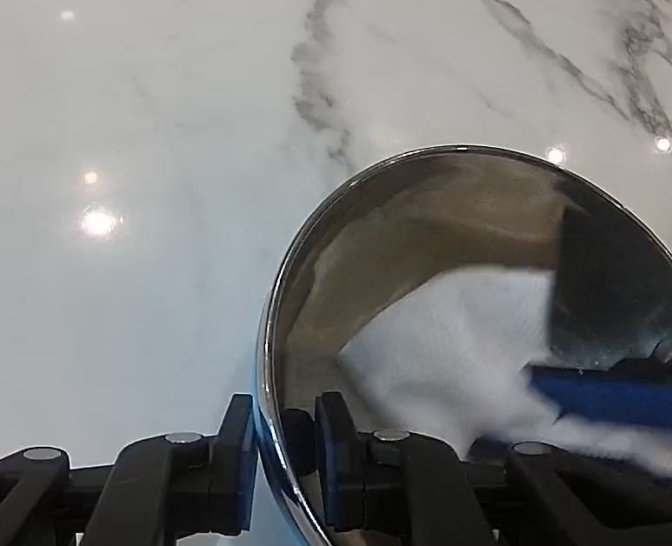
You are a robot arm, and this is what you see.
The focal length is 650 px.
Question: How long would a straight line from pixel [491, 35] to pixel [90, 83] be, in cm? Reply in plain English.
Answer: About 20.7 cm, straight-line.

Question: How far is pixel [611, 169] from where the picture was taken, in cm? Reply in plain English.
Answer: I'd estimate 29.7 cm.

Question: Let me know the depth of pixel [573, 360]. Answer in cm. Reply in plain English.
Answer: That's 18.1 cm.

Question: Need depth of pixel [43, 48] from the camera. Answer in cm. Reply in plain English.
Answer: About 24.3 cm.

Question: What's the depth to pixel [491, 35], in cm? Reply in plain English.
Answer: Estimated at 32.5 cm.

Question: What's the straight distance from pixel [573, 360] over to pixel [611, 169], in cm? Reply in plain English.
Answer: About 15.3 cm apart.

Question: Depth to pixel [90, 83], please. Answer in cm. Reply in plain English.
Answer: It's roughly 24.0 cm from the lens.

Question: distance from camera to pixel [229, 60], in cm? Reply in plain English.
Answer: The depth is 26.4 cm.

